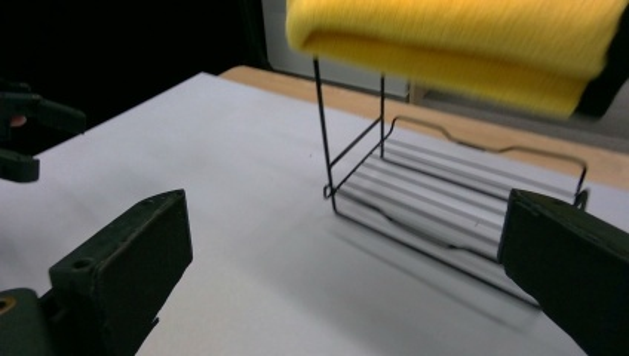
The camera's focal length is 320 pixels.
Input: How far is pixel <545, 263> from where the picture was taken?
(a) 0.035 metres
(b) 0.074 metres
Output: b
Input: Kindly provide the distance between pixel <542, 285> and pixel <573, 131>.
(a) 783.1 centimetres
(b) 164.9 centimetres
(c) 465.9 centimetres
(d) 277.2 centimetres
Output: b
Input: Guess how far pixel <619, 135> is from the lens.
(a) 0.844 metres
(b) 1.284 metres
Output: b
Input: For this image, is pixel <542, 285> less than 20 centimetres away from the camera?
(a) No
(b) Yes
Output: b
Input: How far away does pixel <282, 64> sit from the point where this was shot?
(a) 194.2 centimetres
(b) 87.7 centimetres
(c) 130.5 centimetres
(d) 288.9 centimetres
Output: a
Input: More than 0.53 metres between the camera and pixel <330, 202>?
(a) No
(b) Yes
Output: a
